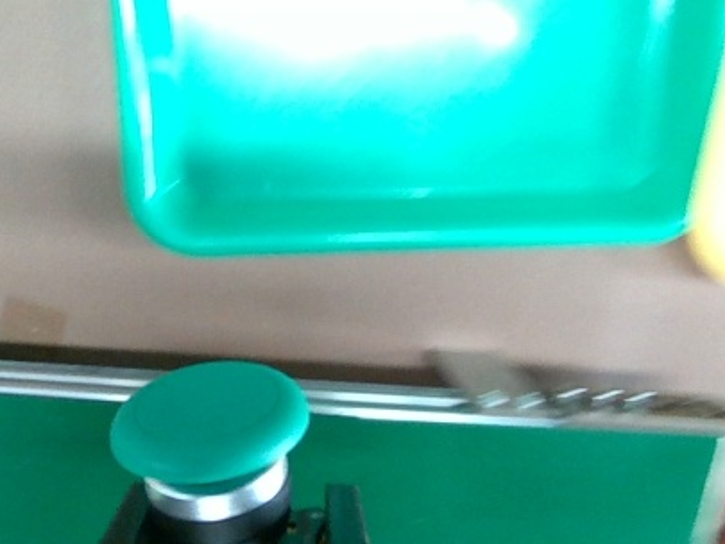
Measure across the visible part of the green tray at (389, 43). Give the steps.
Real size ≈ 24.4 cm
Opposite edges: (117, 48), (722, 48)
Size in the image = 722 - 117 = 605 px
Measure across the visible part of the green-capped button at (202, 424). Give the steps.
Real size ≈ 3.7 cm
Opposite edges: (112, 443), (307, 404)
Size in the image = √((307 - 112)² + (443 - 404)²) = 199 px
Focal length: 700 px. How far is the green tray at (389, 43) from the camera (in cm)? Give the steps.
Distance from the camera = focal length · real size / size in the image = 700 · 24.4 / 605 = 28.2 cm
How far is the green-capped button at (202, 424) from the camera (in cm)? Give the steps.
Distance from the camera = focal length · real size / size in the image = 700 · 3.7 / 199 = 13.0 cm
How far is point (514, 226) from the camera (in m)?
0.30
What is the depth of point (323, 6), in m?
0.29
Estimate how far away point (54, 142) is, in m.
0.30
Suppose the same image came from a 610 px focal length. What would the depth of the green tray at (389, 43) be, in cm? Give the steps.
Distance from the camera = focal length · real size / size in the image = 610 · 24.4 / 605 = 24.6 cm
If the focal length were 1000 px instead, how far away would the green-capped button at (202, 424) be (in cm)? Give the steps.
Distance from the camera = focal length · real size / size in the image = 1000 · 3.7 / 199 = 18.6 cm
